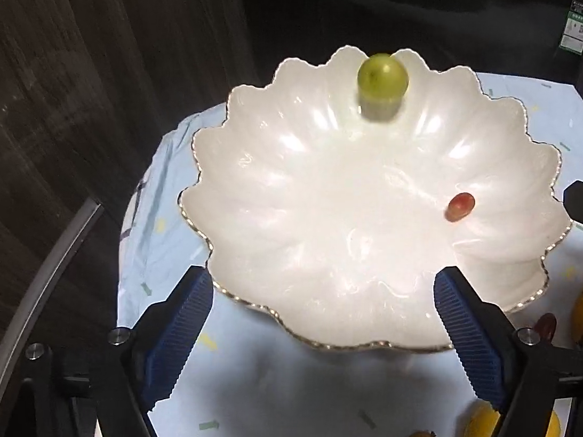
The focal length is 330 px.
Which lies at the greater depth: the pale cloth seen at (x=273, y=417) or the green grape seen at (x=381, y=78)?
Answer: The green grape
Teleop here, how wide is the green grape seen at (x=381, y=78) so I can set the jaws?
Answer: 4.7 centimetres
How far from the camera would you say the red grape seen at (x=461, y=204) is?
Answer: 24.3 centimetres
